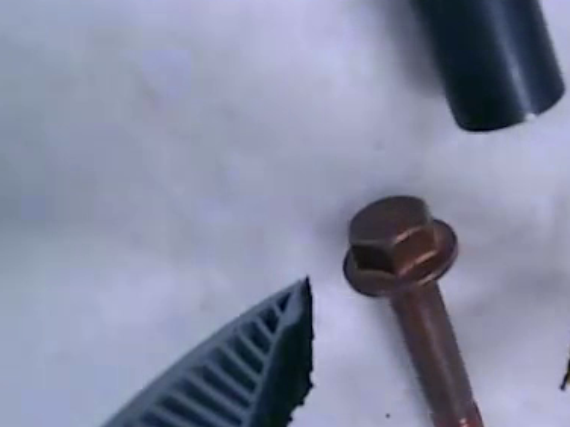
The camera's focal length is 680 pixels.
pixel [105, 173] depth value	13.0 cm
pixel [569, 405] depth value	14.5 cm
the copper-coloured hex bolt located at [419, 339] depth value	12.6 cm
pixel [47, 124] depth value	12.7 cm
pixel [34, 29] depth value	11.9 cm
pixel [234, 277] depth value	13.8 cm
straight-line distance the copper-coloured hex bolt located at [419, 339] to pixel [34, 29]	8.6 cm
